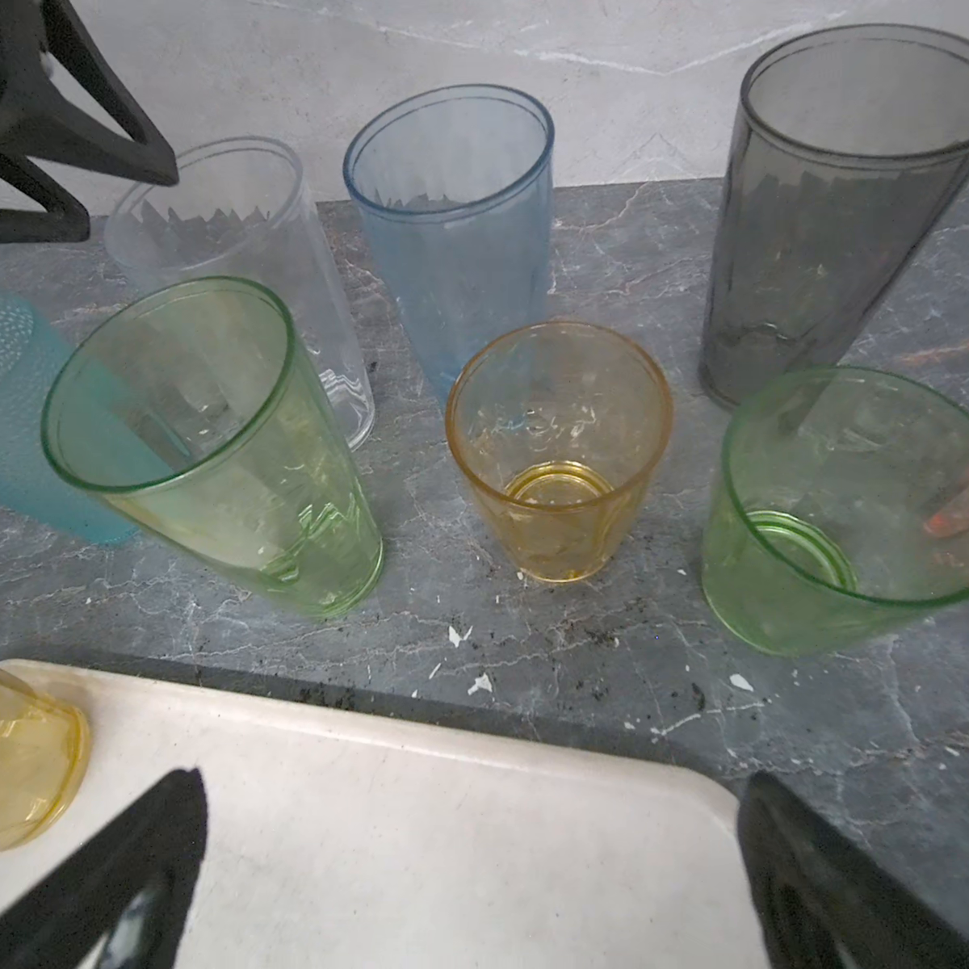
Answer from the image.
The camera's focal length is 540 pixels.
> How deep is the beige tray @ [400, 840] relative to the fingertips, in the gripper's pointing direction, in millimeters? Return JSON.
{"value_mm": 73}
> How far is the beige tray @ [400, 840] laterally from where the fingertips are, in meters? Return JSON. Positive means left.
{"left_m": 0.032}
